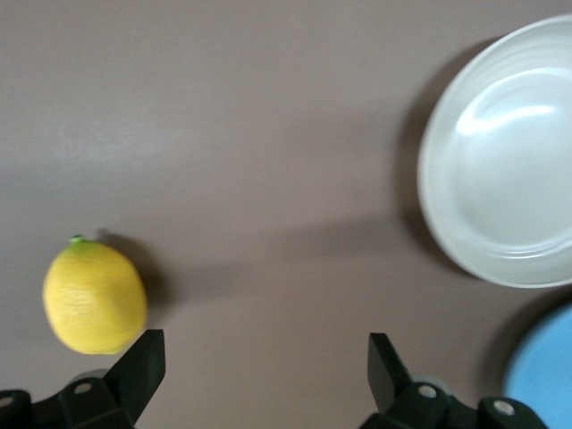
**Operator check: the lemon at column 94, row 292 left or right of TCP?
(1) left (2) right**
1

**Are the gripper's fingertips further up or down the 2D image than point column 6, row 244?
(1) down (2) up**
1

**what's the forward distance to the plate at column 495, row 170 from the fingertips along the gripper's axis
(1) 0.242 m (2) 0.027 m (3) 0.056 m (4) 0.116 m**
4

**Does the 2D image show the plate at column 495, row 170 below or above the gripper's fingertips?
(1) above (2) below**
1

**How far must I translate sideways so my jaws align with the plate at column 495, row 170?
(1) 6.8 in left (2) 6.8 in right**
2

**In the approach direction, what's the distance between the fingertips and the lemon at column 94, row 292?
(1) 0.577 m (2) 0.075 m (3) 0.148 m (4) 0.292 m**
2

